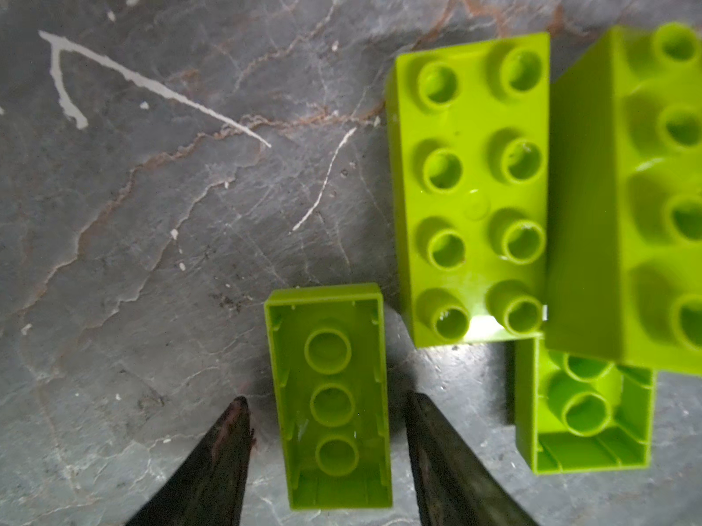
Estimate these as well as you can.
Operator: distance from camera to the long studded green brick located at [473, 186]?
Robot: The long studded green brick located at [473, 186] sits about 0.068 m away.
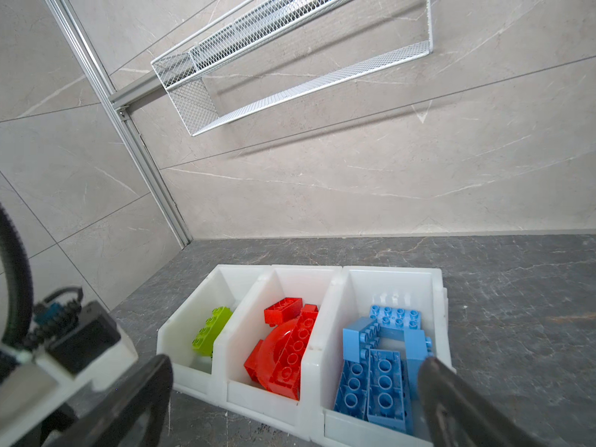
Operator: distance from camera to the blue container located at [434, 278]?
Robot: The blue container located at [434, 278] sits about 0.288 m away.
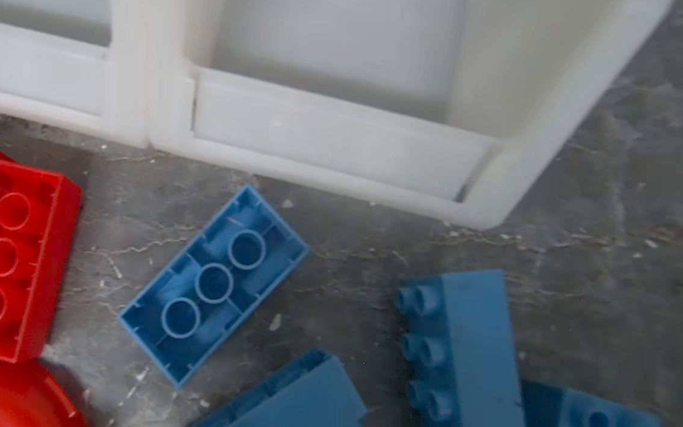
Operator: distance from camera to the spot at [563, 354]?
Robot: The spot at [563, 354] sits about 0.185 m away.
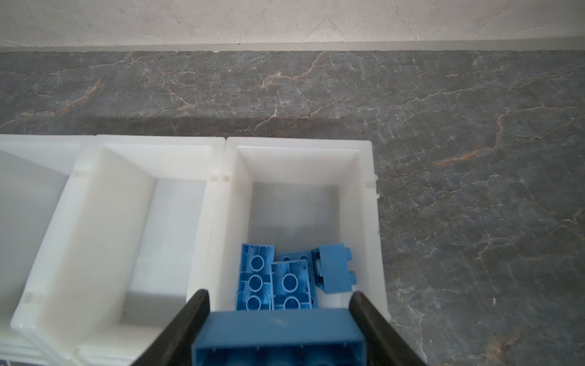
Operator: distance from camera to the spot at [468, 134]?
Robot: The spot at [468, 134] sits about 0.246 m away.
